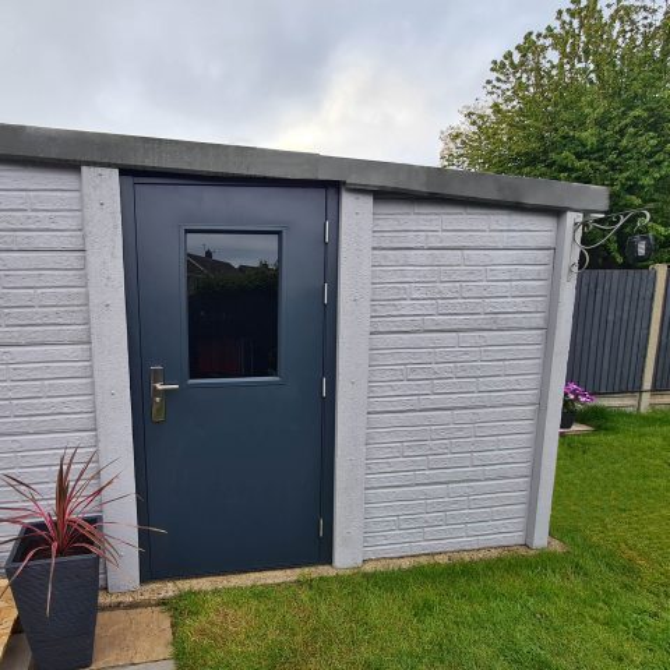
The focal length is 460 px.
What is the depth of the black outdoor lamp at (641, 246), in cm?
290.0
